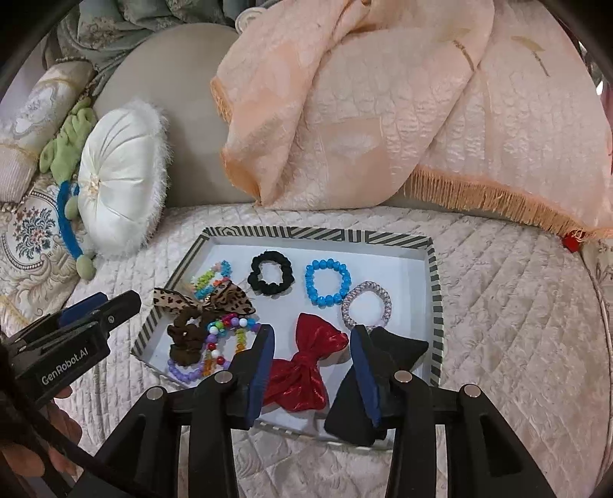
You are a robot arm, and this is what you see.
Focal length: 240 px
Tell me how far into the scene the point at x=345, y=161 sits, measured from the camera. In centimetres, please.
31.8
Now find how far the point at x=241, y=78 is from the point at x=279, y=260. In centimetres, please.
32.4
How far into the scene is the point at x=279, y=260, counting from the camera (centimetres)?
30.8
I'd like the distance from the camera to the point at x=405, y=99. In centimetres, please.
22.6
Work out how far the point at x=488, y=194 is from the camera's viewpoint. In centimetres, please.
26.7
